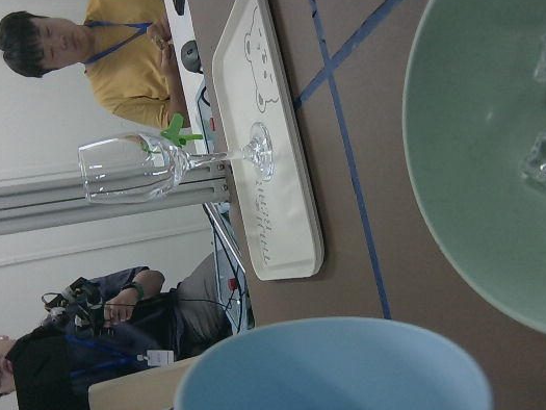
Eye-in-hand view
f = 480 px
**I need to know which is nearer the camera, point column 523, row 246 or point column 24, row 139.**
point column 523, row 246

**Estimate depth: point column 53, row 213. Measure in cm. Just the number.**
66.5

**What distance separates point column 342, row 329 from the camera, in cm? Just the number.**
19.1

